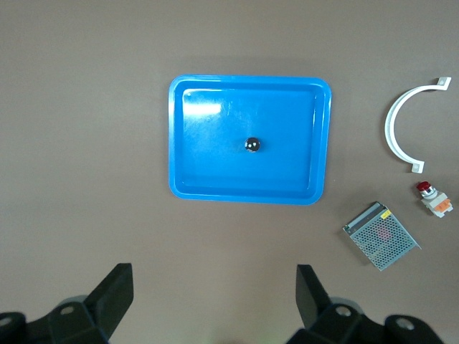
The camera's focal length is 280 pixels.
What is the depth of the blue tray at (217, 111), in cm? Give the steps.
Physical size ≈ 33.3 cm
Edges: (169, 136), (327, 142)
Apparent size = √((327 - 169)² + (142 - 136)²) = 158 px
Depth = focal length × physical size / apparent size = 280 × 33.3 / 158 = 59.0 cm
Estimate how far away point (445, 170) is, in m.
0.601
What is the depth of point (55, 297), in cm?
71.0
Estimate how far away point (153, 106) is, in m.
0.612
